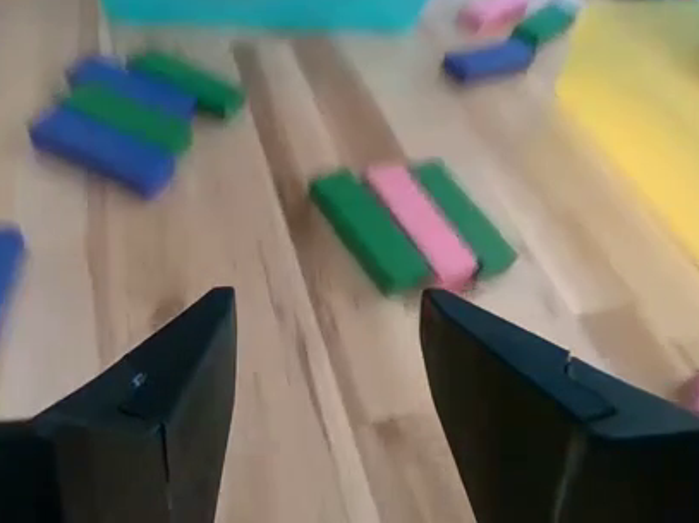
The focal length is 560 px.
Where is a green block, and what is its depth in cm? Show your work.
Position in the image: (385, 251)
Opposite edges: (347, 247), (391, 214)
Size in pixels = √((391 − 347)² + (247 − 214)²) = 55 px
Actual size ≈ 2.9 cm
Depth = focal length × actual size / size in pixels = 560 × 2.9 / 55 = 29.5 cm
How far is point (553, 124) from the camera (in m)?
0.387
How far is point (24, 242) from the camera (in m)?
0.250
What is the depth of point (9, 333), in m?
0.229
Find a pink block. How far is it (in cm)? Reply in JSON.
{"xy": [445, 251], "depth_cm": 27.4}
